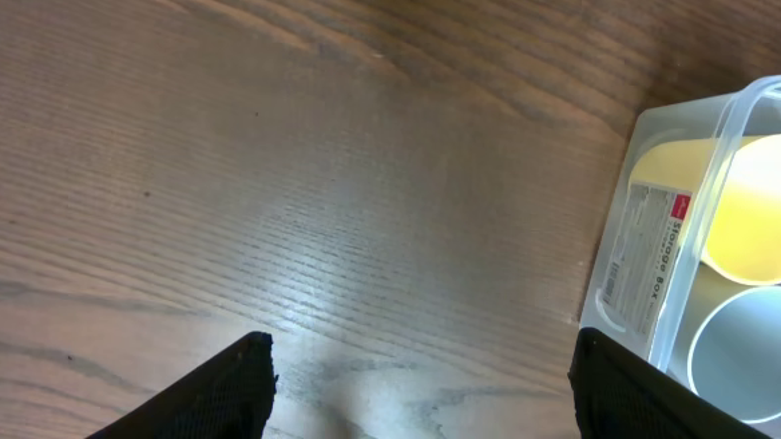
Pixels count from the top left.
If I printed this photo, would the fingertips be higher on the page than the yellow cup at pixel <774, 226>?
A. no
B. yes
A. no
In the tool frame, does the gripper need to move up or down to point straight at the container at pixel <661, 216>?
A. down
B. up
A. down
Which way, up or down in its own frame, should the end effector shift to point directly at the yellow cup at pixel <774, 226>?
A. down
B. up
A. down
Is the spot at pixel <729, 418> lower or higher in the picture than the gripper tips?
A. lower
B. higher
A. lower
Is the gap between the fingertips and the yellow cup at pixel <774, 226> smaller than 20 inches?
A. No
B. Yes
B. Yes
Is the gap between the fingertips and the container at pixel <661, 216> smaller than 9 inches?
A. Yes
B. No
A. Yes
